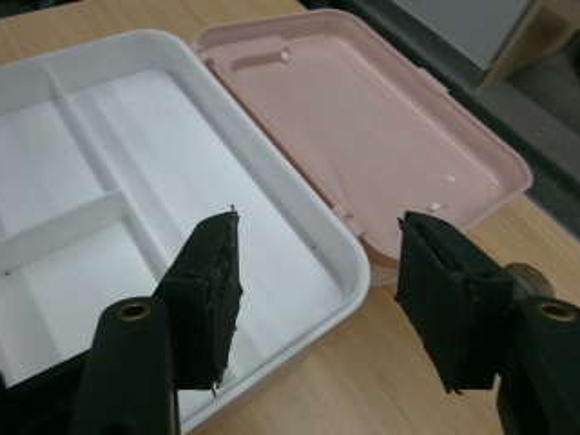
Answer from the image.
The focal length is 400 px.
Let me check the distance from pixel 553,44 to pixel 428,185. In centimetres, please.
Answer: 171.5 centimetres
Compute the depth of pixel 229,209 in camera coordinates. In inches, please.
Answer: 8.4 inches
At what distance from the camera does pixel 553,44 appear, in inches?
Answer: 60.6 inches
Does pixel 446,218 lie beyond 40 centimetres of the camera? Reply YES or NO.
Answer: NO
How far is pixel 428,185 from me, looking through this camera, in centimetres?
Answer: 26.5 centimetres
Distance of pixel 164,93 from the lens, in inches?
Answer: 9.9 inches
